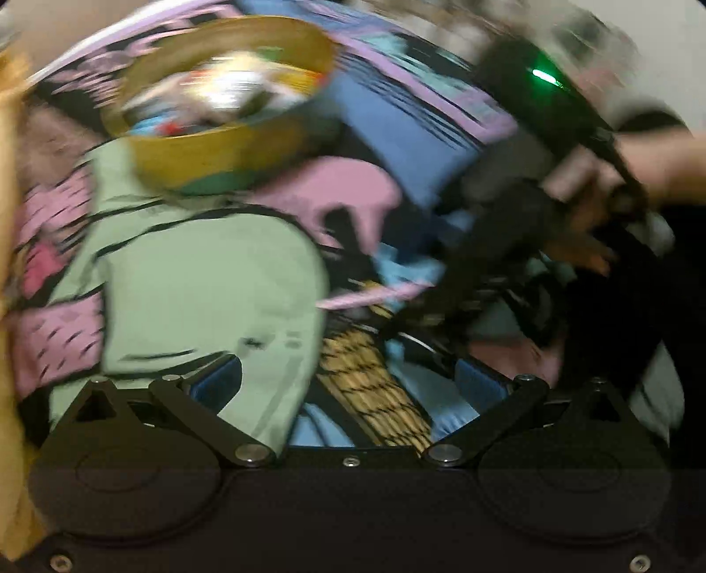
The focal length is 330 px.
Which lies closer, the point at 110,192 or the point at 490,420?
the point at 490,420

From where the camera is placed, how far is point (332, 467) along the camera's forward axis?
0.059 m

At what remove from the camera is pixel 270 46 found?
1.261 ft

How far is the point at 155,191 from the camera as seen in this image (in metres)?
0.295

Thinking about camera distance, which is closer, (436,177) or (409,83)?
(436,177)

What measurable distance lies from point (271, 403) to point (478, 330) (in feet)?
0.549

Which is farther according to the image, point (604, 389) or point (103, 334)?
point (103, 334)

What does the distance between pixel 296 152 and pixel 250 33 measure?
0.818 feet

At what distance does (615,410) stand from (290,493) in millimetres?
85

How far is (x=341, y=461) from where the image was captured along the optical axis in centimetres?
6.1

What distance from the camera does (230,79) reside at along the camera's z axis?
0.259 m

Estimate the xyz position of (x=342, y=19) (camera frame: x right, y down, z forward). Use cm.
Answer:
(-1.6, -50.5, 49.0)

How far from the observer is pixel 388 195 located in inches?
11.94

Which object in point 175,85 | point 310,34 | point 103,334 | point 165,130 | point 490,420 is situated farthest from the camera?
point 310,34

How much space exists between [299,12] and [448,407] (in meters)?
0.715

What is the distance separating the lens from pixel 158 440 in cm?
5.6

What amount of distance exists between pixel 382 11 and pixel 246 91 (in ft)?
6.091

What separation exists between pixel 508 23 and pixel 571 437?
5.513 feet

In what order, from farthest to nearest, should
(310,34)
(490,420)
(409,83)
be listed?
(409,83) → (310,34) → (490,420)

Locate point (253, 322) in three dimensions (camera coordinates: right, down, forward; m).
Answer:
(-0.074, 0.031, 0.245)

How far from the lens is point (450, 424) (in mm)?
214

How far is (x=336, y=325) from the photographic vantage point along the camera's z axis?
0.810 feet

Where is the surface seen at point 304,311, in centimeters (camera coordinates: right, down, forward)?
(-3.5, 2.3, 25.1)
